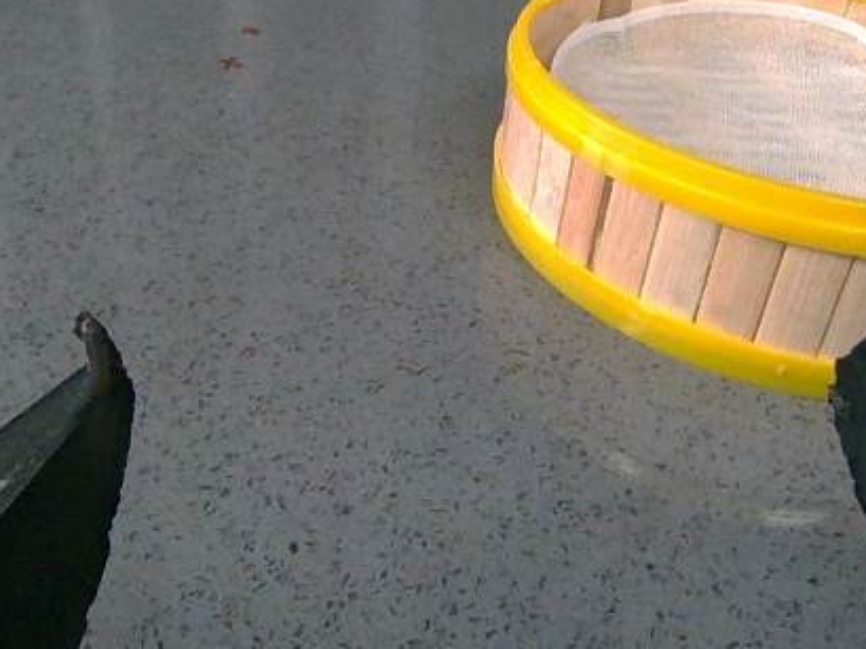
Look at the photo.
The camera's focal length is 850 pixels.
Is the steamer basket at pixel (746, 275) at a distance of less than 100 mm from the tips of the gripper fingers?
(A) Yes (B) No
B
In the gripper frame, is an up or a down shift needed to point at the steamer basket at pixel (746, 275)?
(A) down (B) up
A
